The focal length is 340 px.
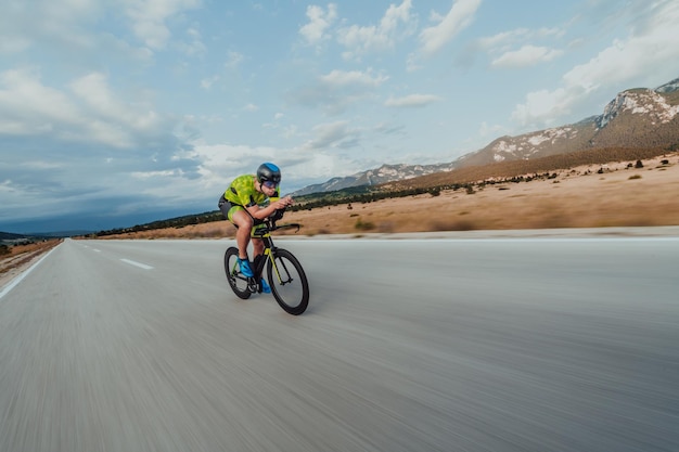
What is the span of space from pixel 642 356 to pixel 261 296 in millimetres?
3878

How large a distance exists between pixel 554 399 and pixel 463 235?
21.2 ft

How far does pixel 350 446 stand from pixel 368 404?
0.31 m

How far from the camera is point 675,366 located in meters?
1.75

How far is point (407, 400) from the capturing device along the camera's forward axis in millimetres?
1765

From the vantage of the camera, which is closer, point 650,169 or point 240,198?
point 240,198

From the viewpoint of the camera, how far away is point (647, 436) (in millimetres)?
1310

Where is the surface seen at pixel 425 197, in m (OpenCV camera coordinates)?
(9.78, -3.20, 38.84)

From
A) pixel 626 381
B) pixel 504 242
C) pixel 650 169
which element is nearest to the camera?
pixel 626 381

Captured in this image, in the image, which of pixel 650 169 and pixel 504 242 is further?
pixel 650 169

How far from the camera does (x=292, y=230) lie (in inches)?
741

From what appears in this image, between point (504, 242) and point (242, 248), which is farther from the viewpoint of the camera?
point (504, 242)

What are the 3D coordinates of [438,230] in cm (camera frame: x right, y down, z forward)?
(306, 13, 1054)

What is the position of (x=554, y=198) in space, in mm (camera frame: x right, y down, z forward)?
(6608, -832, 10508)

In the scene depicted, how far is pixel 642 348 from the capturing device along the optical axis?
1.98 metres

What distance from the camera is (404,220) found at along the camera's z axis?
41.7 feet

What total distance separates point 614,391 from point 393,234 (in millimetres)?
8423

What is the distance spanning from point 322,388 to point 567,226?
8244 mm

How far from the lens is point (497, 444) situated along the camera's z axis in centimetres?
138

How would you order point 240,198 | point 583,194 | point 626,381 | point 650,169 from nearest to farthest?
point 626,381
point 240,198
point 583,194
point 650,169

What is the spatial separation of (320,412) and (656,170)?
2636 centimetres

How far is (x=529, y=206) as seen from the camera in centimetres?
1030

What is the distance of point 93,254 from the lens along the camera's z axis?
20984 mm
